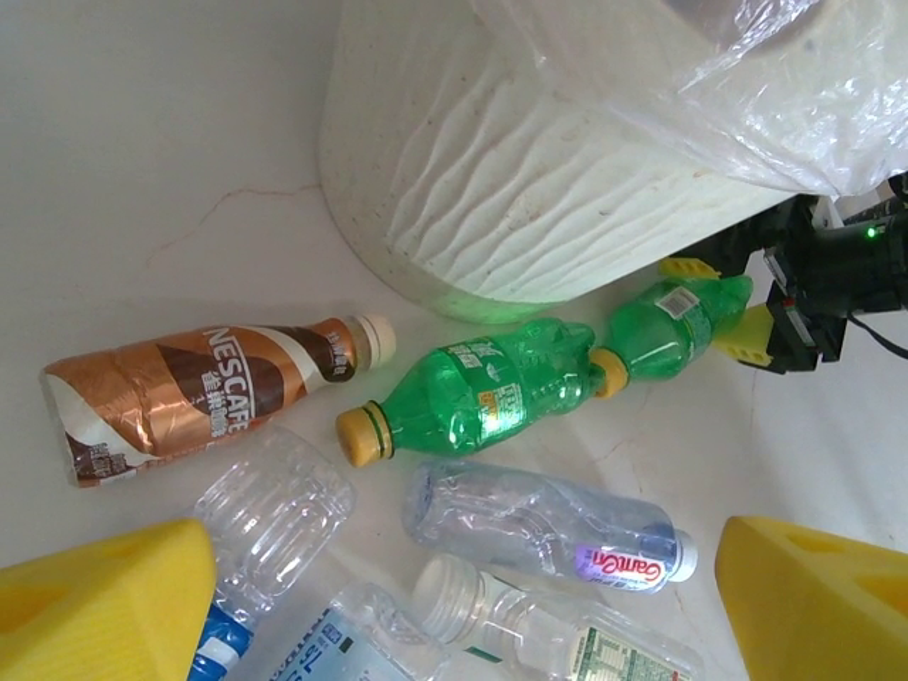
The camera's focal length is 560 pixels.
Question: Is the loose bottles at (x=538, y=518) positioned to the left or right of the gripper in this frame?
Answer: right

Question: Advance the TCP 20 centimeters along its approach direction: would it remain short of the loose bottles at (x=538, y=518)?
Answer: no

